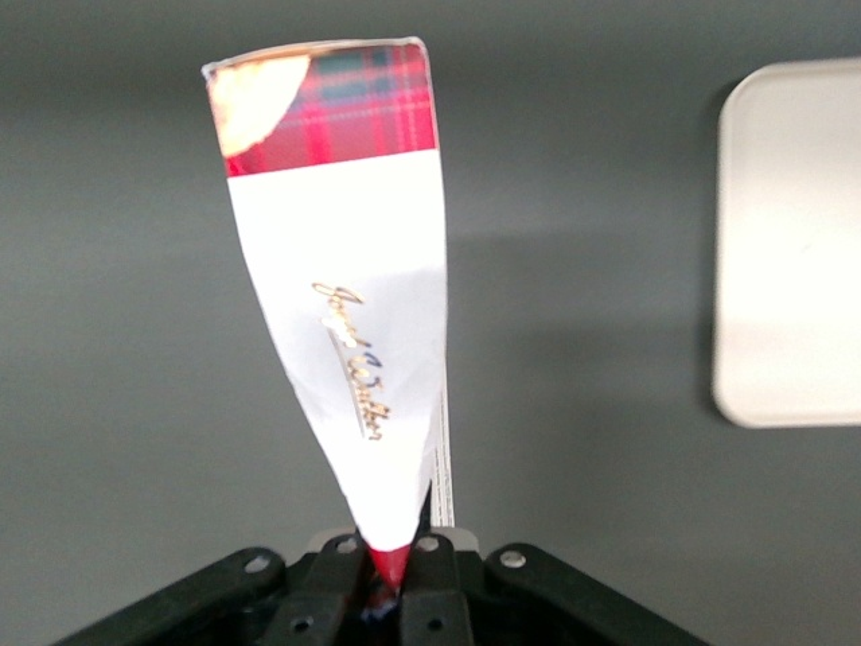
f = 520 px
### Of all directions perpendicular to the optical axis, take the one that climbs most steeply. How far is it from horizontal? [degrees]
9 degrees

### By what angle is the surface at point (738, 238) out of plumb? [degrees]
89 degrees

